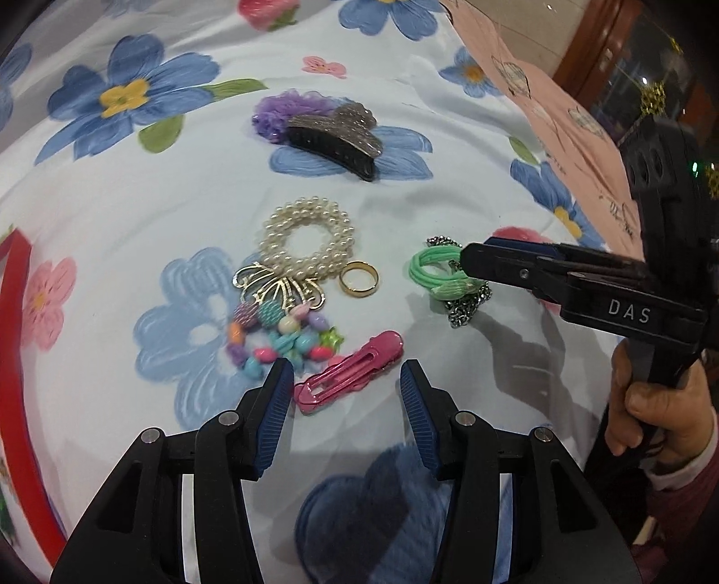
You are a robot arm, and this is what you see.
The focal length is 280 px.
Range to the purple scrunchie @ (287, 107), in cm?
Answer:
21 centimetres
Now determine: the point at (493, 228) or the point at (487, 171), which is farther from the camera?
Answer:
the point at (487, 171)
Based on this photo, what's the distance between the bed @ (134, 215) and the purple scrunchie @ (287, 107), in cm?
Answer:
16 centimetres
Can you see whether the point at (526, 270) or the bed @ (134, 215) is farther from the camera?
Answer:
the bed @ (134, 215)
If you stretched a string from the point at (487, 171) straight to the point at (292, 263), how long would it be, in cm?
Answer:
27 centimetres
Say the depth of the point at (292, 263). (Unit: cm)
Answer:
15 centimetres
